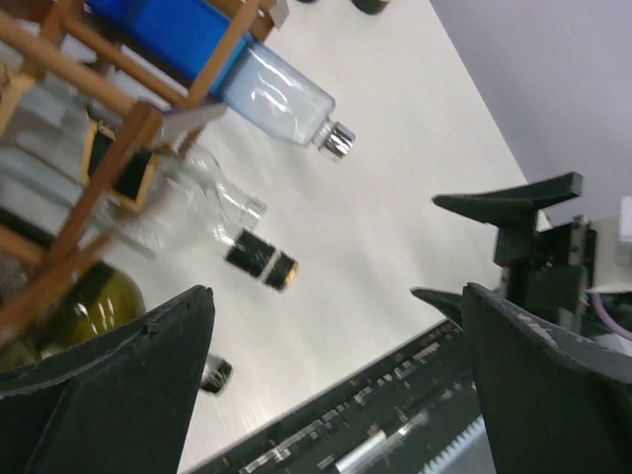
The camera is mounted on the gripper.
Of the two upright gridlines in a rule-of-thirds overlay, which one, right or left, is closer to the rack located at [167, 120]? Left
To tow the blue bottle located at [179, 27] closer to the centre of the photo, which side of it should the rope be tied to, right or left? Right
